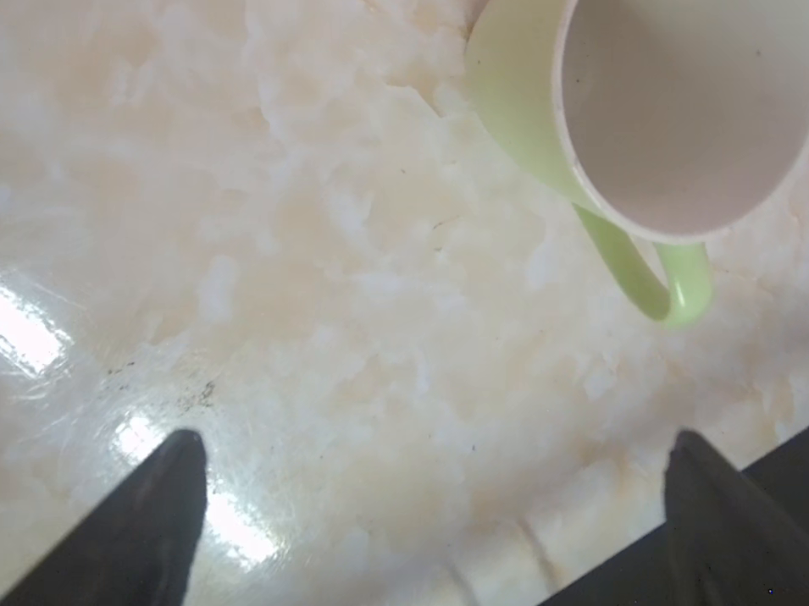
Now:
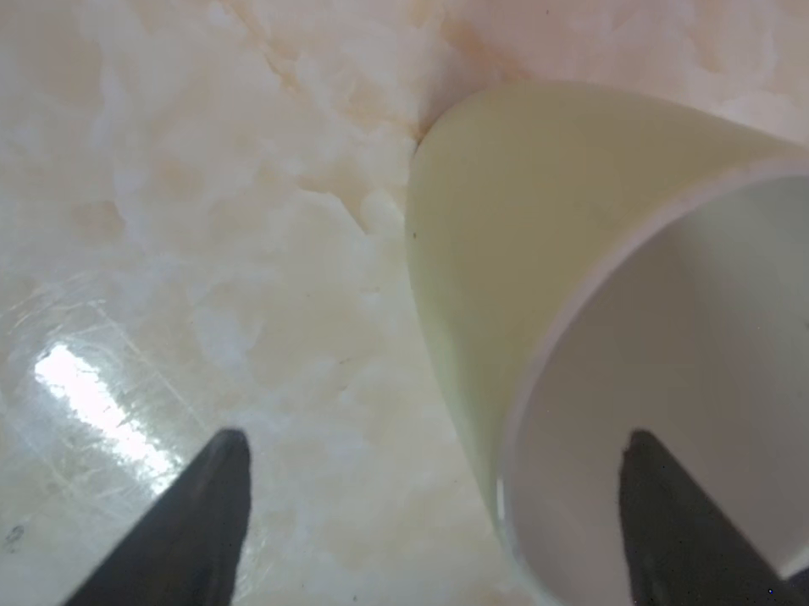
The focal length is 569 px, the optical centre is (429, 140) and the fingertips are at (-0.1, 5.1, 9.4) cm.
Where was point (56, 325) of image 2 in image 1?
[227, 208]
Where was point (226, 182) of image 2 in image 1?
[335, 84]
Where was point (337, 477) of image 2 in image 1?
[445, 330]
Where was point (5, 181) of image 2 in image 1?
[188, 98]
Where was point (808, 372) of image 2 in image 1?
[763, 86]
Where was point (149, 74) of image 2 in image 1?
[276, 9]
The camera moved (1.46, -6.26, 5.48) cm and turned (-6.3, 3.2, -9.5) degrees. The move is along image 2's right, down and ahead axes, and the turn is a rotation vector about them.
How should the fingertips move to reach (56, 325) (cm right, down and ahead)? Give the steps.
Match in image 1: (227, 208)
Lens distortion: small
Corrected for the turn = (227, 208) rotated by (6.3, -3.2, 9.5) degrees = (188, 109)
Disparity in y = 109 - 325 = -216 px
Pixels from centre = 109 - 140 = -31 px
Depth = (focal length · move down - pixels from centre · move ahead) / disparity = (569 · (-6.26) - (-31) · 5.48) / (-216) = (-3561.94 - (-169.88)) / (-216) = -3392.06 / (-216) = 15.7 cm
Right of the camera ≈ -10.3 cm
Down from the camera ≈ 4.8 cm
Offset = (right, down, depth) - fingertips = (-10.3, 4.8, 15.7) - (-0.1, 5.1, 9.4) = (-10.2, -0.3, 6.3) cm
If I closed now, would that point be between the fingertips? no
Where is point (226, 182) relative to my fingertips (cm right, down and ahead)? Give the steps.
Match in image 1: (335, 84)
Lens distortion: small
Corrected for the turn = (335, 84) rotated by (6.3, -3.2, 9.5) degrees = (316, 1)
Disparity in y = 1 - 182 = -181 px
Pixels from centre = 1 - 140 = -139 px
Depth = (focal length · move down - pixels from centre · move ahead) / disparity = (569 · (-6.26) - (-139) · 5.48) / (-181) = (-3561.94 - (-761.72)) / (-181) = -2800.22 / (-181) = 15.5 cm
Right of the camera = (x - centre x) · depth / focal length = (226 - 429) · 15.5 / 569 = -5.5 cm
Down from the camera = (y - centre y) · depth / focal length = (182 - 140) · 15.5 / 569 = 1.1 cm
Offset = (right, down, depth) - fingertips = (-5.5, 1.1, 15.5) - (-0.1, 5.1, 9.4) = (-5.4, -4.0, 6.1) cm
If I closed now, would that point be between the fingertips? no
